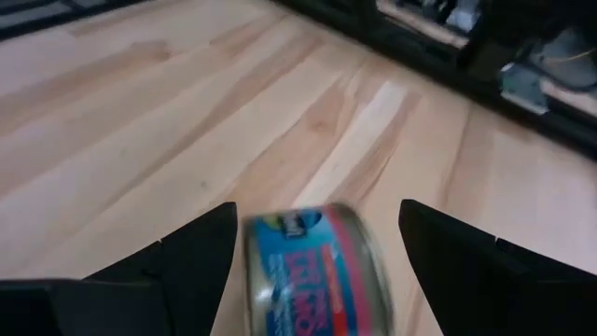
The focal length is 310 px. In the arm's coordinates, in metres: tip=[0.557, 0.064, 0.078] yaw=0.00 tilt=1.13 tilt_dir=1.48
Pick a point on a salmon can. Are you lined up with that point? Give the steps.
Salmon can: at (318, 292)
Going straight down, the gripper lands at: (324, 224)
Error right in the image ≈ -0.003 m
Error up in the image ≈ -0.024 m
Image right, in the arm's axes = (cos(yaw), sin(yaw)) = (cos(0.00), sin(0.00)) = (1.000, 0.000)
Image up, in the arm's axes = (-sin(yaw), cos(yaw)) = (0.000, 1.000)
Move = error right · image right + error up · image up = -0.003 · (1.000, 0.000) + (-0.024) · (0.000, 1.000) = (-0.003, -0.024) m
Goal = tip + move = (0.557, 0.064) + (-0.003, -0.024) = (0.554, 0.040) m
Length of the move = √((-0.003)² + (-0.024)²) = 0.024 m
Lined up (within 0.02 m)? 0.024 ≥ 0.02, so no
